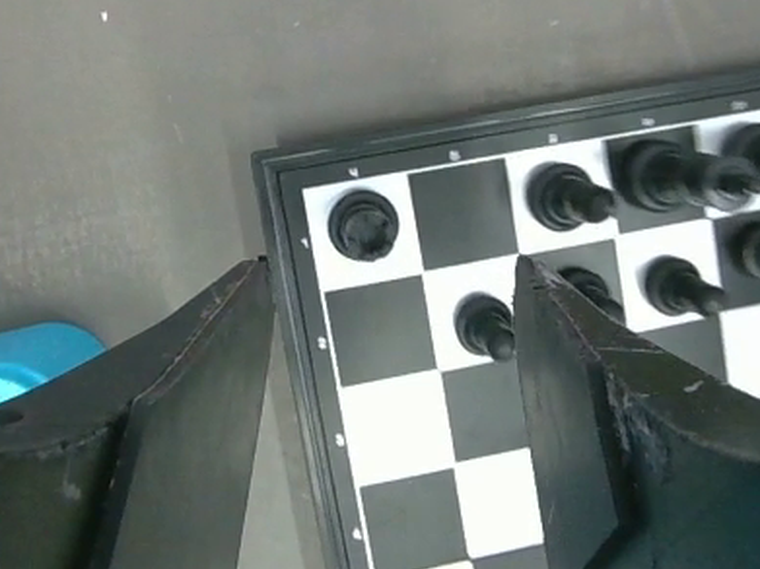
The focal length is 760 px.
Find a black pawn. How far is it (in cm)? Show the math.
Position in the image: (675, 288)
Edges: (685, 261), (685, 311)
Size in the image = 311 - 261 = 50 px
True size ~ 1.8 cm
Depth = focal length * true size / size in the image = 760 * 1.8 / 50 = 27.4 cm
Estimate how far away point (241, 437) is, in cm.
12.2
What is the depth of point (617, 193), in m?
0.27
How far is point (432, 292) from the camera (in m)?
0.27
